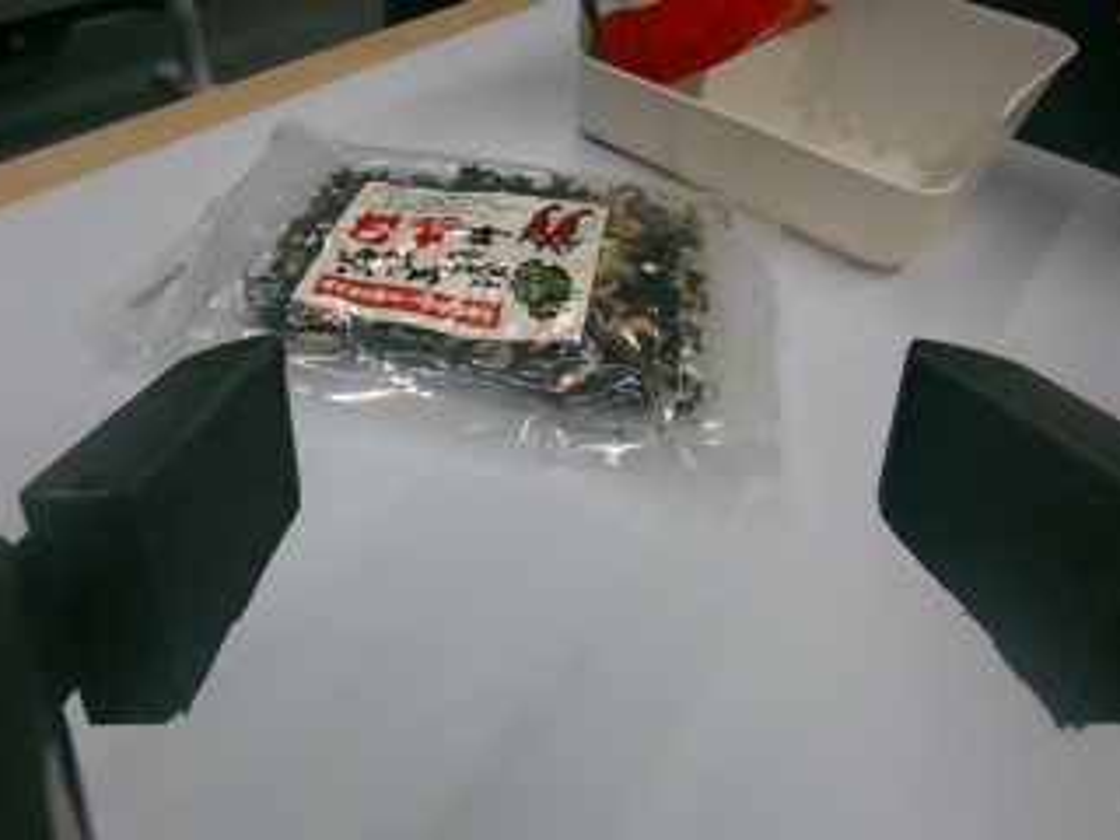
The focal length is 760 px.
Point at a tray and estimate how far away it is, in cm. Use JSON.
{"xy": [852, 134], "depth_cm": 47.6}
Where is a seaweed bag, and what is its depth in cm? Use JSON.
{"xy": [484, 292], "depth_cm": 31.8}
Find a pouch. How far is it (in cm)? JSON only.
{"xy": [687, 36], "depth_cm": 40.2}
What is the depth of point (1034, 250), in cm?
42.3
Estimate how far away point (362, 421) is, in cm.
28.8
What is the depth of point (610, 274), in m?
0.328
